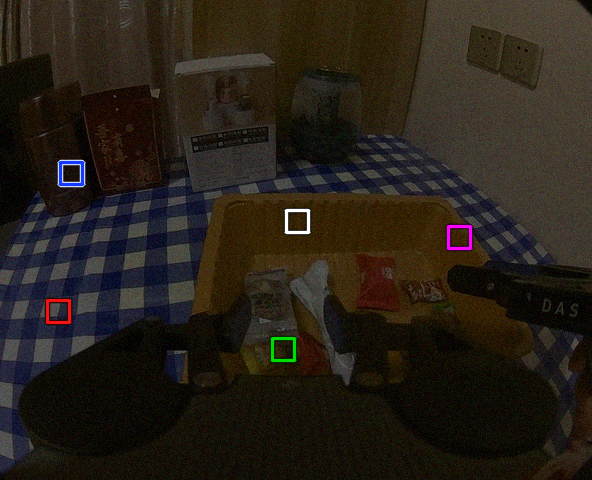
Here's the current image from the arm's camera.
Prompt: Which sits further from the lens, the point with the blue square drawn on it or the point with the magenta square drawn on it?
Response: point with the blue square drawn on it

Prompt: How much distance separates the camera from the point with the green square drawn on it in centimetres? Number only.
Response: 20.9

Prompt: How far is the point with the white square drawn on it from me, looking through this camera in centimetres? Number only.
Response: 29.4

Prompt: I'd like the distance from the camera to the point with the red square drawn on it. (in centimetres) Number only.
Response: 21.1

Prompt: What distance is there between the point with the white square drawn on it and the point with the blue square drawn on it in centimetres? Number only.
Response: 34.1

